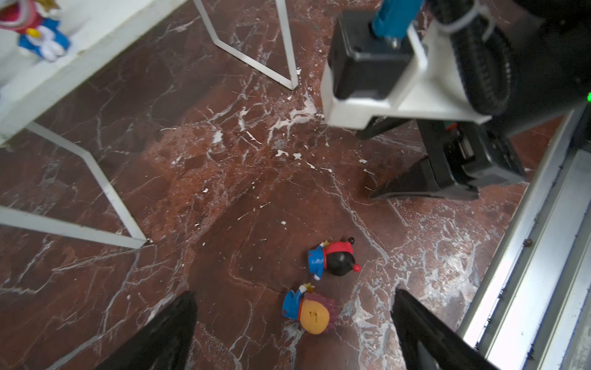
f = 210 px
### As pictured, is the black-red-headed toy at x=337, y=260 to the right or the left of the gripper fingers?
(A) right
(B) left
A

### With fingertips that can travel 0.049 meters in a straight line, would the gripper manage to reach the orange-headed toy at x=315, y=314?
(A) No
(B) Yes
A

